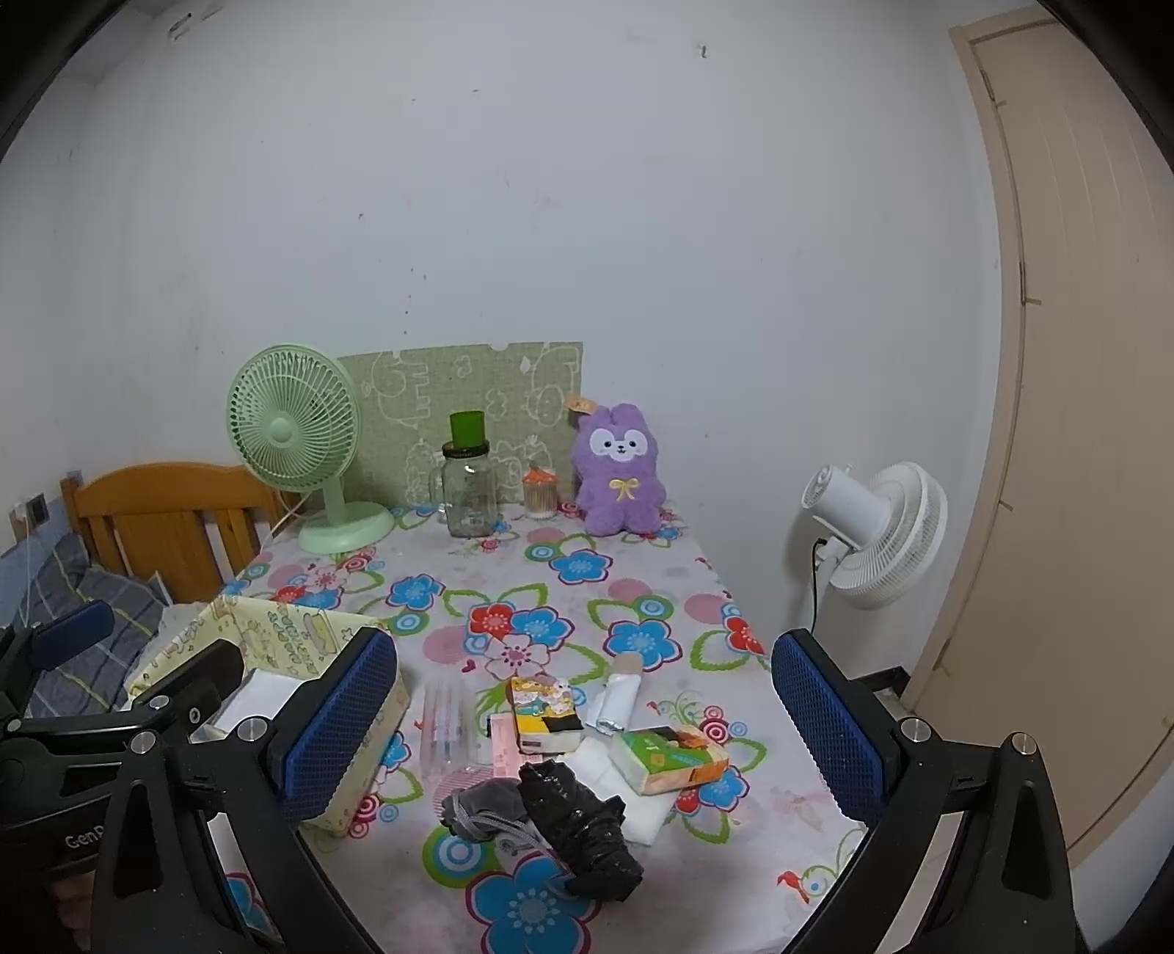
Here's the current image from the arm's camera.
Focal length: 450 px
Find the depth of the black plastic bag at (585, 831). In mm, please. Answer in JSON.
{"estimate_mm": 218}
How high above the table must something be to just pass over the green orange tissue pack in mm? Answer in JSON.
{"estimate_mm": 47}
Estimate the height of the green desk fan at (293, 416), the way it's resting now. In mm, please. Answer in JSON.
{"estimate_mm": 299}
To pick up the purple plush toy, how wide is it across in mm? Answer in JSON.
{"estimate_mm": 119}
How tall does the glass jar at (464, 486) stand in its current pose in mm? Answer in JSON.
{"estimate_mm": 135}
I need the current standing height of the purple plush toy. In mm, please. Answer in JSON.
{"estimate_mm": 154}
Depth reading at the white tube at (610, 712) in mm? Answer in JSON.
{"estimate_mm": 339}
